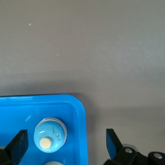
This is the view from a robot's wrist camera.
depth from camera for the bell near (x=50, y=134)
23.5 centimetres
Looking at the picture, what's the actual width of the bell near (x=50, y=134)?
6.2 centimetres
